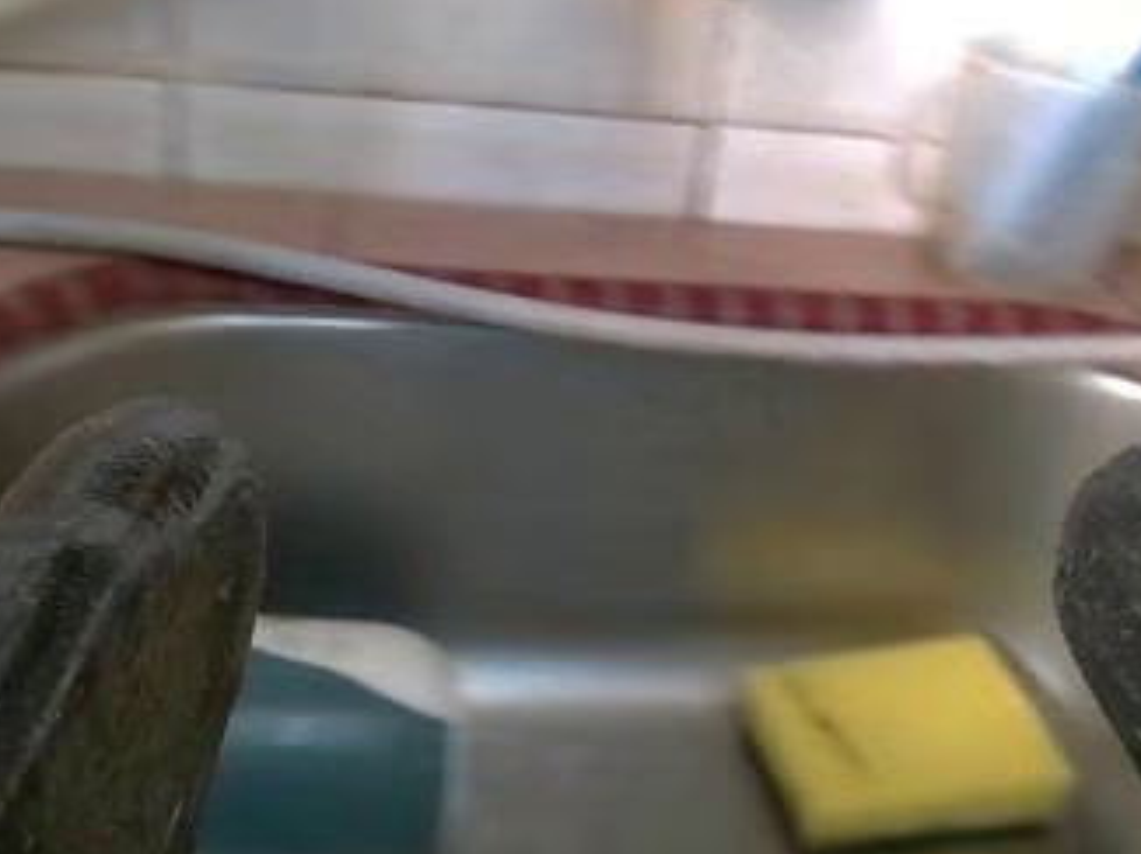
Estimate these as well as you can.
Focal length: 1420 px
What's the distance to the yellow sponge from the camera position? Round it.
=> 47 cm
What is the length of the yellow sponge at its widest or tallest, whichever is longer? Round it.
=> 10 cm
